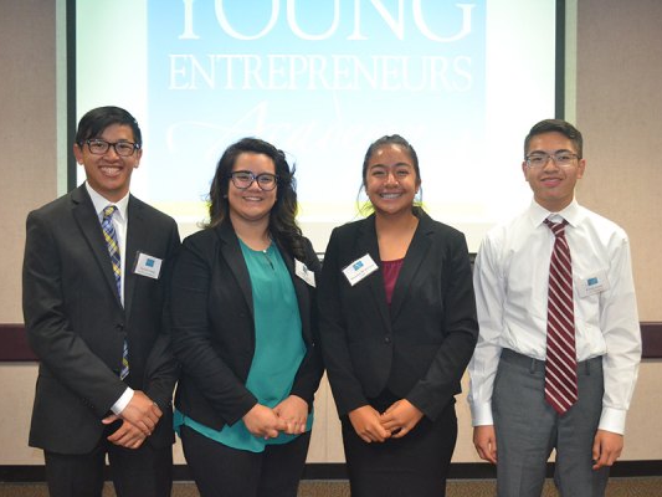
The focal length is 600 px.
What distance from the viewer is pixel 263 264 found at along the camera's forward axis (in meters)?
1.95

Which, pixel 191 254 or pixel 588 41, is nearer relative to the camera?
pixel 191 254

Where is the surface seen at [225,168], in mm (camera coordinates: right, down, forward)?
(-349, -265, 1993)

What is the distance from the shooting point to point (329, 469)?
3634mm

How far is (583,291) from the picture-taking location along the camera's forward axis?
1911 mm

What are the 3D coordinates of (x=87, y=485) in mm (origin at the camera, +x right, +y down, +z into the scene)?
(-733, 713, 1824)

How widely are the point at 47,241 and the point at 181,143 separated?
166cm

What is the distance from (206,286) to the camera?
73.9 inches

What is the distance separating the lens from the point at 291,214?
210 cm

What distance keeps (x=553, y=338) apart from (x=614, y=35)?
7.95 feet

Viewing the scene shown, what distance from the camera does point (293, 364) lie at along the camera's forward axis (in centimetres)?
193

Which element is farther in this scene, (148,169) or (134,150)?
(148,169)

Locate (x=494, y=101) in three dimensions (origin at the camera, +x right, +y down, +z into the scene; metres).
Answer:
(0.94, -0.84, 3.39)

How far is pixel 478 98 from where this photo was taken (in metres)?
3.39

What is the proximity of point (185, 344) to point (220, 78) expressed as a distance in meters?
1.97

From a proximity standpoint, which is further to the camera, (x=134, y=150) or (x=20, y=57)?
(x=20, y=57)

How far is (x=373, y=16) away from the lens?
132 inches

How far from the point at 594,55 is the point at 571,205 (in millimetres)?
1925

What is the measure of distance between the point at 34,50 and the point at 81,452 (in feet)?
8.46

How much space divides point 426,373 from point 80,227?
115 cm

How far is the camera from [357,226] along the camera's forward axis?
78.9 inches
